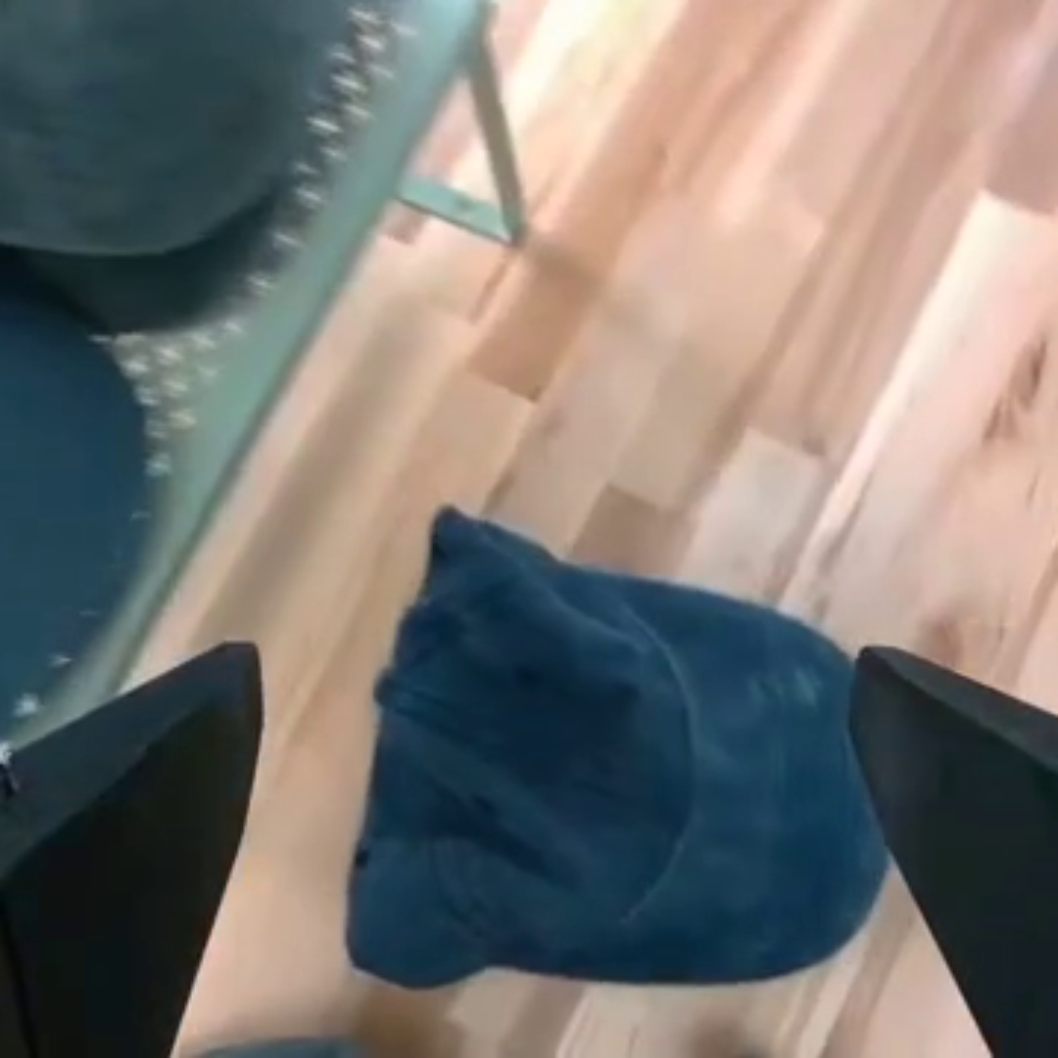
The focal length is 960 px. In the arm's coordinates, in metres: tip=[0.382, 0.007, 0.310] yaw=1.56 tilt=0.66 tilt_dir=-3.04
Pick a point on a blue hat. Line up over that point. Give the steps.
Blue hat: at (624, 771)
Spot straight below the gripper: (556, 795)
Gap right in the picture ≈ 0.025 m
Gap up in the picture ≈ 0.008 m
Picture right, in the arm's axes = (cos(yaw), sin(yaw)) = (cos(1.56), sin(1.56)) = (0.011, 1.000)
Picture up, in the arm's axes = (-sin(yaw), cos(yaw)) = (-1.000, 0.011)
Move = gap right · picture right + gap up · picture up = 0.025 · (0.011, 1.000) + 0.008 · (-1.000, 0.011) = (-0.008, 0.025) m
Target = tip + move = (0.382, 0.007) + (-0.008, 0.025) = (0.374, 0.032) m
Length of the move = √((-0.008)² + 0.025²) = 0.026 m
Already lined up (within 0.02 m)? 0.026 ≥ 0.02, so no
